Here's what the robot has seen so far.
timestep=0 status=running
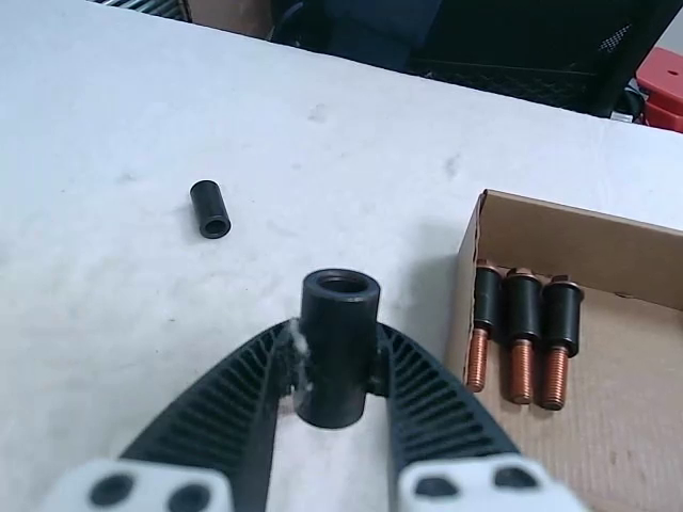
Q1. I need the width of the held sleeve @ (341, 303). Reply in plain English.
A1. 22 millimetres wide.

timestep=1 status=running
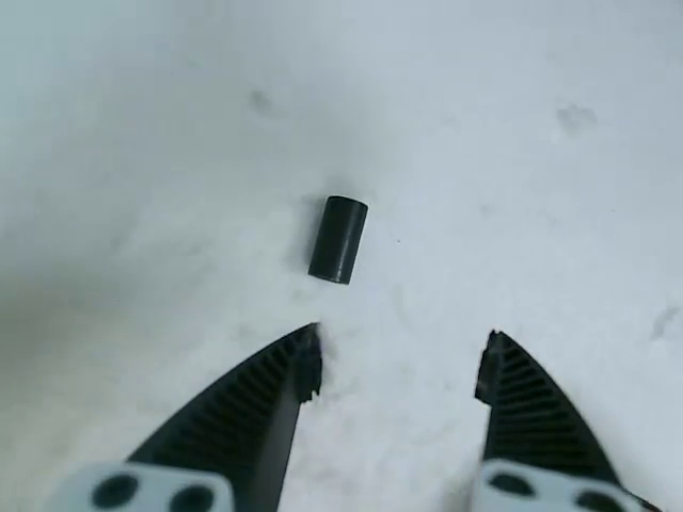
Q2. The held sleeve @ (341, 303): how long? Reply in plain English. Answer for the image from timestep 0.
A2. Probably 44 millimetres.

